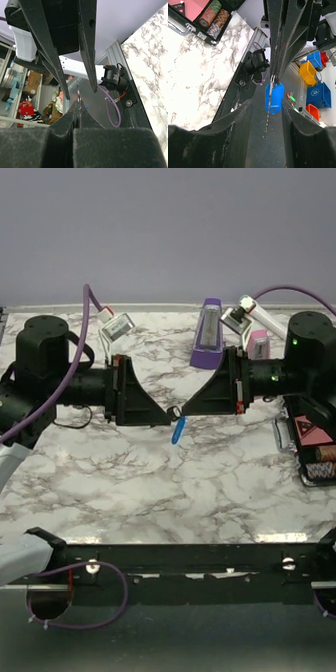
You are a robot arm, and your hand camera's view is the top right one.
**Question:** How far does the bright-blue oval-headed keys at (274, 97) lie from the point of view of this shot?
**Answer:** about 6.4 in

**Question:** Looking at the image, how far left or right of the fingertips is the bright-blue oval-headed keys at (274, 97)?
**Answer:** right by 0.3 in

